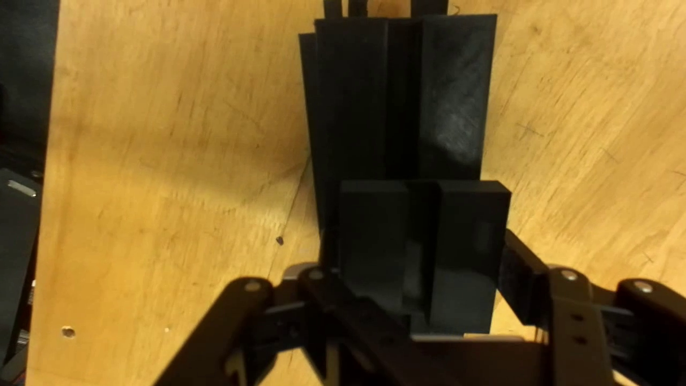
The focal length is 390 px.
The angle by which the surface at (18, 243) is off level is 4°.
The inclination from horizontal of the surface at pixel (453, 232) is 7°.
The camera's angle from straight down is 21°.
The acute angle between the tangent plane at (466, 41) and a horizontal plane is 2°.
